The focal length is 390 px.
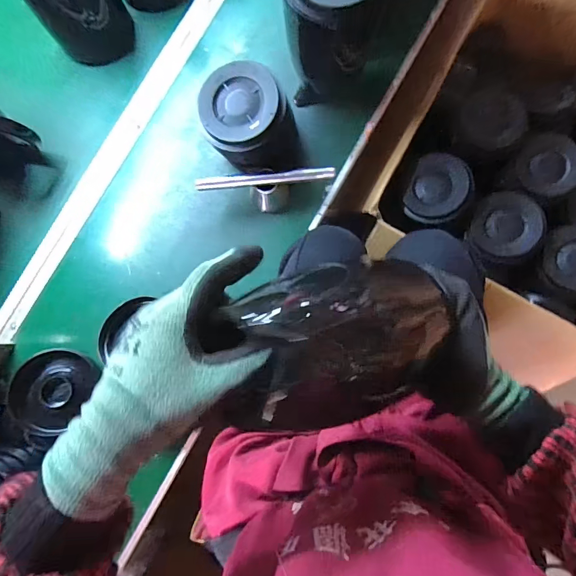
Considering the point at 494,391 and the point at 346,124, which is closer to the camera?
the point at 494,391

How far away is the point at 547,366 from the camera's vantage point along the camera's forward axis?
640 millimetres

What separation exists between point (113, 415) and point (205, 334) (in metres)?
0.07

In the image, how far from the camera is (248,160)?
589 millimetres

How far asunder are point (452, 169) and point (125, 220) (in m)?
0.55

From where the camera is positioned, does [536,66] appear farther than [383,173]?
Yes

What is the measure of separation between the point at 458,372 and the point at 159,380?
0.24 metres

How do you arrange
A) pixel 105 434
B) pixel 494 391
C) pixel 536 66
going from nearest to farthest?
pixel 105 434
pixel 494 391
pixel 536 66

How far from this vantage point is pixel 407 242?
55.7 cm

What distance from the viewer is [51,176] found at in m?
0.63

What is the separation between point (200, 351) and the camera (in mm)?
242

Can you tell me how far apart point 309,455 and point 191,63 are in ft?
2.08

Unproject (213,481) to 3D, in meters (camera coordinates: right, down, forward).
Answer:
(-0.094, 0.246, 0.495)

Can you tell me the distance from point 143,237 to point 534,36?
32.94 inches

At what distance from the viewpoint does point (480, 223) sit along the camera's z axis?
0.68 metres

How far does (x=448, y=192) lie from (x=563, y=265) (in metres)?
0.24

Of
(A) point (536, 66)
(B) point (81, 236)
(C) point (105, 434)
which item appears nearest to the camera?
(C) point (105, 434)

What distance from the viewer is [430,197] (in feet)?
2.19

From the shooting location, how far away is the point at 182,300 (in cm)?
24.9

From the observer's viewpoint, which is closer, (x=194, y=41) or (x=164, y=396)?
(x=164, y=396)

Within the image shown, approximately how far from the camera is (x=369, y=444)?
0.45 meters

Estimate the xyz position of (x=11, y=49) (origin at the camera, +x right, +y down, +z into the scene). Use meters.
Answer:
(-0.460, -0.397, 0.646)

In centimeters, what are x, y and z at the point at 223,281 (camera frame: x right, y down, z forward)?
(-4.6, -0.5, 27.4)
